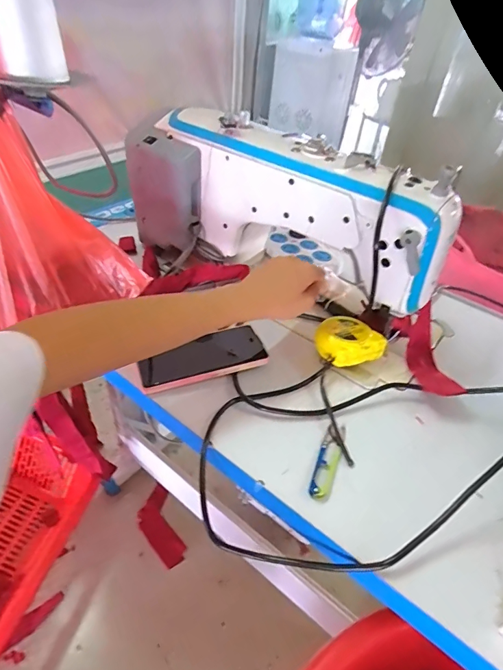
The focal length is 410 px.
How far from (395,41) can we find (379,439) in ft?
7.581

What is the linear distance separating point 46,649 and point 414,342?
1.003m

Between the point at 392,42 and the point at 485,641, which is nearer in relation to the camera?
the point at 485,641

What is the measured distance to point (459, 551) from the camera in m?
0.384

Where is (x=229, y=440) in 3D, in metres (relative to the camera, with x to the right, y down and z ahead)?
(-0.024, 0.118, 0.460)

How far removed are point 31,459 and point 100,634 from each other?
0.440 m

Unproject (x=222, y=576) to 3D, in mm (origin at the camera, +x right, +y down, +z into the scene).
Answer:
(-72, 601, 1021)

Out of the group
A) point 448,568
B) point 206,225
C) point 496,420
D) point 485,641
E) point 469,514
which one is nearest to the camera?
point 485,641

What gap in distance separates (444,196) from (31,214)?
0.475 metres

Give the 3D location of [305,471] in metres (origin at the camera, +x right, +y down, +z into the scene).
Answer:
(0.058, 0.145, 0.436)

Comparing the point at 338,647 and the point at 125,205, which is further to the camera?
the point at 125,205

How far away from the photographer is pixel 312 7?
166.7 cm

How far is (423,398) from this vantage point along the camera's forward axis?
0.515m

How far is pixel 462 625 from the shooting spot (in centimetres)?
34.4

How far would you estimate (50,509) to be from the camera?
1.095 metres

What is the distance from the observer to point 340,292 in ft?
2.216

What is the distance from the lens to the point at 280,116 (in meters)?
1.958

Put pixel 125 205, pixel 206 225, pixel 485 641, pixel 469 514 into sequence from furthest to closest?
pixel 125 205, pixel 206 225, pixel 469 514, pixel 485 641

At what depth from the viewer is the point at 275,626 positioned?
922mm

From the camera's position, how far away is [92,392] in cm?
144.7

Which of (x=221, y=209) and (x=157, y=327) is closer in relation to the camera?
(x=157, y=327)

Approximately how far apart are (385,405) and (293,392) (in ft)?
0.377

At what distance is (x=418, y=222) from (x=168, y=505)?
1.003 meters
